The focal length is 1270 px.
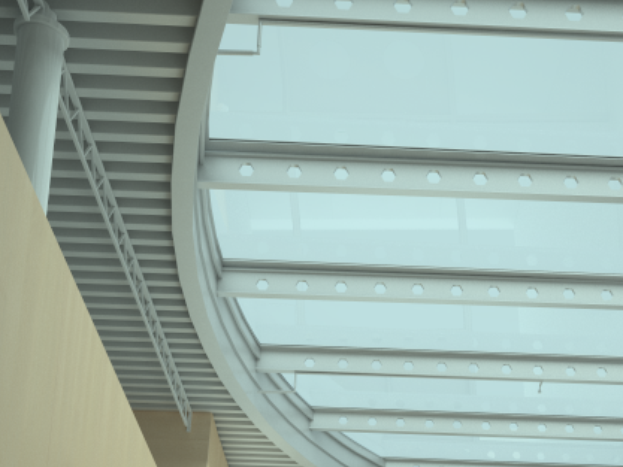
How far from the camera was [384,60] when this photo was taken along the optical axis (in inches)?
320

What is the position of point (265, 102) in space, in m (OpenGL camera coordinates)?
(-0.26, 0.72, -8.56)

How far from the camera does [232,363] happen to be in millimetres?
11212

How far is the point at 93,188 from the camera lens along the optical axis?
814cm

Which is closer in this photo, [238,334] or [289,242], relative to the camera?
[289,242]

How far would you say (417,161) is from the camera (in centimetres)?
902

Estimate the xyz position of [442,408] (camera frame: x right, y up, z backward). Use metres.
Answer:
(1.33, -1.67, -13.47)

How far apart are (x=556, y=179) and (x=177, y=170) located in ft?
8.23

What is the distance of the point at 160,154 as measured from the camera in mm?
8164

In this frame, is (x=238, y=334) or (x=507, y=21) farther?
(x=238, y=334)

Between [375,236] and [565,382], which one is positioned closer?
[375,236]

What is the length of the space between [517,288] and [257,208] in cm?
219

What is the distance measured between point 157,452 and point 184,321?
2260mm

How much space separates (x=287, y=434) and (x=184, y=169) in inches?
208

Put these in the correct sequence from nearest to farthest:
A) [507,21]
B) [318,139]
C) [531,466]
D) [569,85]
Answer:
[507,21]
[569,85]
[318,139]
[531,466]

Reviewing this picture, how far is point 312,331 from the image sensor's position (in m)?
11.8

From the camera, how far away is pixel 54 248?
6.32m

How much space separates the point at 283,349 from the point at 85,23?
5.35m

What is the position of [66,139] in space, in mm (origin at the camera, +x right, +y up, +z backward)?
(-1383, 468, -8191)

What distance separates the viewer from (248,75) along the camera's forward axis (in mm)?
8318

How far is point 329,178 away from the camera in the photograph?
8993mm

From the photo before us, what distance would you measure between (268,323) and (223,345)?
87 centimetres

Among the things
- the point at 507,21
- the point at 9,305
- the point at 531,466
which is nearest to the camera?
the point at 9,305
